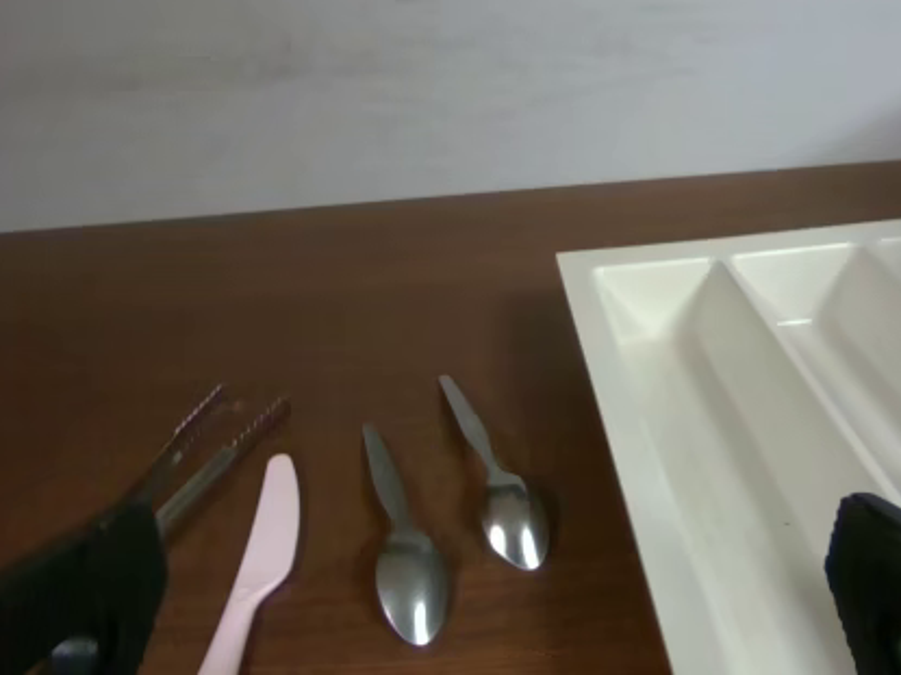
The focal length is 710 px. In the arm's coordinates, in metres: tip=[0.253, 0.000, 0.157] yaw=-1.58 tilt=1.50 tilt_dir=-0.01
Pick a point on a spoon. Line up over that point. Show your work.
Spoon: at (515, 519)
Spot straight below the gripper: below the image
Offset right in the image ~ -0.004 m
Offset up in the image ~ 0.142 m
Image right, in the arm's axes = (cos(yaw), sin(yaw)) = (cos(-1.58), sin(-1.58)) = (-0.009, -1.000)
Image up, in the arm's axes = (-sin(yaw), cos(yaw)) = (1.000, -0.009)
Move = offset right * image right + offset up * image up = -0.004 * (-0.009, -1.000) + 0.142 * (1.000, -0.009) = (0.142, 0.003) m
Goal = tip + move = (0.253, 0.000) + (0.142, 0.003) = (0.395, 0.003) m
Distance to move = sqrt(0.142**2 + 0.003**2) = 0.142 m
Lined up to begin with (within 0.02 m)? 0.142 >= 0.02, so no
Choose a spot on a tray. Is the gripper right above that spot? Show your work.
Tray: at (800, 389)
Spot straight below the gripper: below the image
Offset right in the image ~ 0.121 m
Offset up in the image ~ 0.176 m
Image right, in the arm's axes = (cos(yaw), sin(yaw)) = (cos(-1.58), sin(-1.58)) = (-0.009, -1.000)
Image up, in the arm's axes = (-sin(yaw), cos(yaw)) = (1.000, -0.009)
Move = offset right * image right + offset up * image up = 0.121 * (-0.009, -1.000) + 0.176 * (1.000, -0.009) = (0.175, -0.123) m
Goal = tip + move = (0.253, 0.000) + (0.175, -0.123) = (0.428, -0.123) m
Distance to move = sqrt(0.175**2 + (-0.123)**2) = 0.214 m
Lined up (within 0.02 m)? 0.214 >= 0.02, so no
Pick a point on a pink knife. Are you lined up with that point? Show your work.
Pink knife: at (270, 552)
Spot straight below the gripper: below the image
Offset right in the image ~ -0.110 m
Offset up in the image ~ 0.139 m
Image right, in the arm's axes = (cos(yaw), sin(yaw)) = (cos(-1.58), sin(-1.58)) = (-0.009, -1.000)
Image up, in the arm's axes = (-sin(yaw), cos(yaw)) = (1.000, -0.009)
Move = offset right * image right + offset up * image up = -0.110 * (-0.009, -1.000) + 0.139 * (1.000, -0.009) = (0.140, 0.109) m
Goal = tip + move = (0.253, 0.000) + (0.140, 0.109) = (0.393, 0.109) m
Distance to move = sqrt(0.140**2 + 0.109**2) = 0.177 m
Lined up (within 0.02 m)? 0.177 >= 0.02, so no
